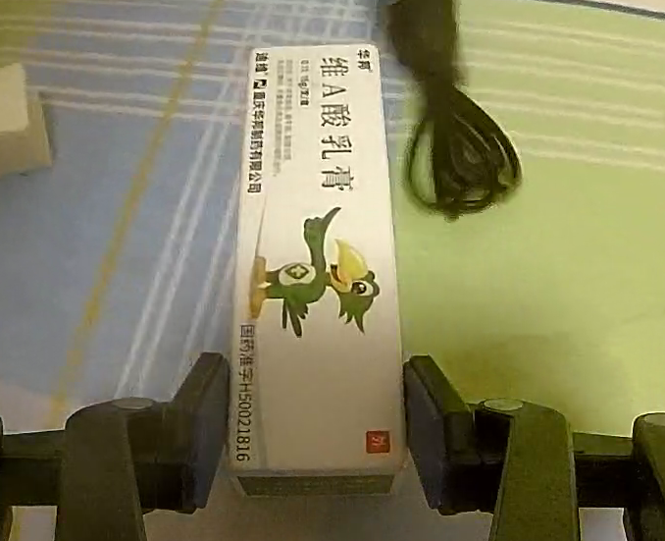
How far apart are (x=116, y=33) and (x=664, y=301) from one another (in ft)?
0.684

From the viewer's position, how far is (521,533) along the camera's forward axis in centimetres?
6.9

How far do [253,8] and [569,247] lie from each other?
0.466 ft

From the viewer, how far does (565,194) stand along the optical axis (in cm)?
21.3

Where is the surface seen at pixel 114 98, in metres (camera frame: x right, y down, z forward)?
(-0.075, -0.058, 0.238)

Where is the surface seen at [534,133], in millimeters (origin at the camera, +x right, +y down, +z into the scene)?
(65, -43, 225)

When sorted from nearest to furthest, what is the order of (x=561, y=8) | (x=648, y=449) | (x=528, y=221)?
(x=648, y=449)
(x=528, y=221)
(x=561, y=8)

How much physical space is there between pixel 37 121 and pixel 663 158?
0.653ft

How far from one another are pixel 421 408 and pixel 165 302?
101mm

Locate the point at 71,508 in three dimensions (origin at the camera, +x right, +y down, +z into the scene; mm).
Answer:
(-27, 25, 71)

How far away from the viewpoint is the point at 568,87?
0.233 m

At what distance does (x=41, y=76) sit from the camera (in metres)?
0.245

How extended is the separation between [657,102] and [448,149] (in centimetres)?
8.0

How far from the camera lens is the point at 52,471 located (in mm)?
85

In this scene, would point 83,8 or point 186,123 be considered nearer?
point 186,123

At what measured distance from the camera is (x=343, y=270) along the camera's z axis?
0.147 metres

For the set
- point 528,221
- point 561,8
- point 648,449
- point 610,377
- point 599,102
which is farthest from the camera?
point 561,8

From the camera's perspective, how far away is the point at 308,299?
0.144m

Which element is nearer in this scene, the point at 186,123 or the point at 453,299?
the point at 453,299

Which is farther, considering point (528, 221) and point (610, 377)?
point (528, 221)

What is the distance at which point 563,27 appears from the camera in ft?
0.808

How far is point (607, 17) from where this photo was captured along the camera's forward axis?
0.816ft

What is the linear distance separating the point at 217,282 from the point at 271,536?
0.236 feet
